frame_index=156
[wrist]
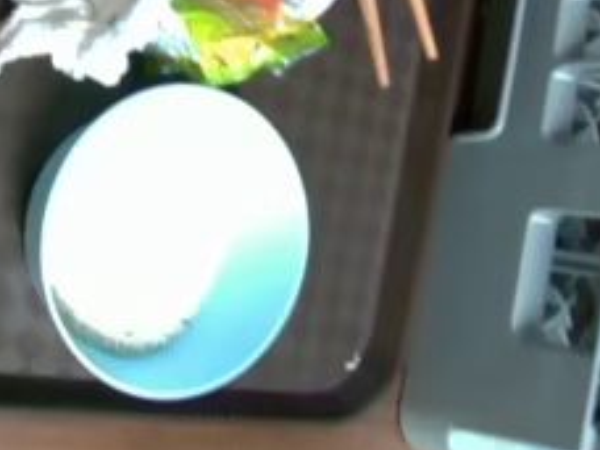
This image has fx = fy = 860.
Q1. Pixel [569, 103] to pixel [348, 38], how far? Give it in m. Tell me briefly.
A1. My estimate is 0.109 meters.

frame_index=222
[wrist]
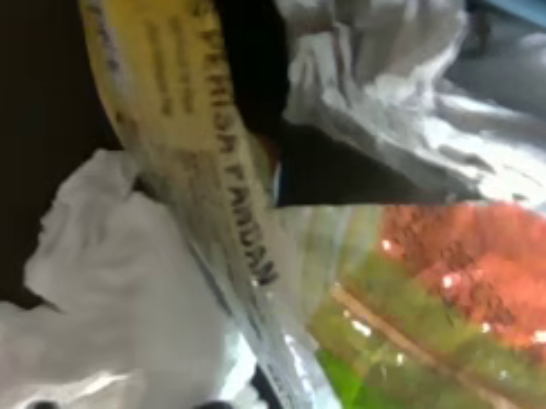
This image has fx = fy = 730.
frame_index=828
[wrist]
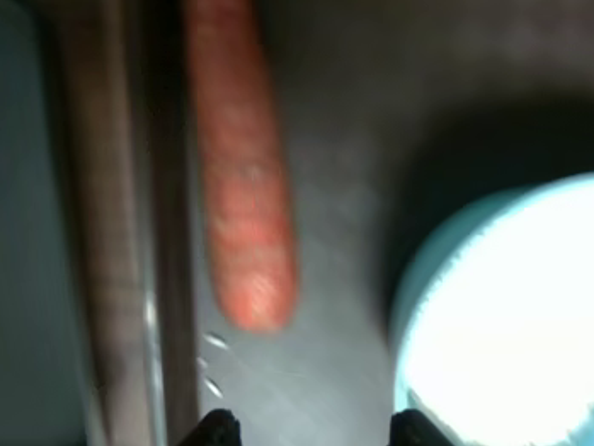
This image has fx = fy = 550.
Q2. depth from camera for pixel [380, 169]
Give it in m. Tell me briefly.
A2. Close to 0.185 meters.

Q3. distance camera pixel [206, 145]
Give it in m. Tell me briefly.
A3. Somewhere near 0.156 meters.

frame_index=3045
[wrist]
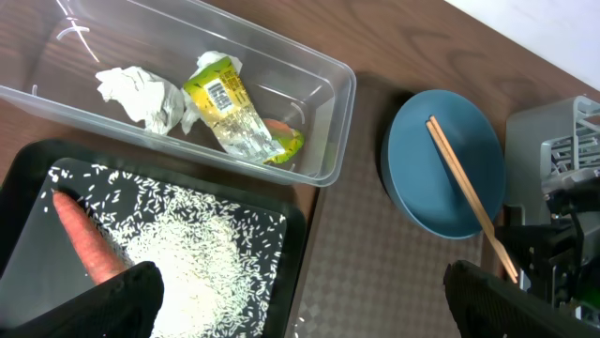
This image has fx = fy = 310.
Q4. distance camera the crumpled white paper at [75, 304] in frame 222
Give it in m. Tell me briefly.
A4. About 0.109 meters from the camera.

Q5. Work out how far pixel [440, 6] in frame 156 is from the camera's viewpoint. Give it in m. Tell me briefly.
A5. Somewhere near 0.462 meters.

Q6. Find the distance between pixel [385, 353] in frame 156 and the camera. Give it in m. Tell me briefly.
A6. Somewhere near 0.457 meters.

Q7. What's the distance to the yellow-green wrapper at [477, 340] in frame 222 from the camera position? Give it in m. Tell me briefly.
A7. Roughly 0.102 meters.

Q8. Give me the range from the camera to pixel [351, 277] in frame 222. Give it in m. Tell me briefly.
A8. 0.101 meters, roughly.

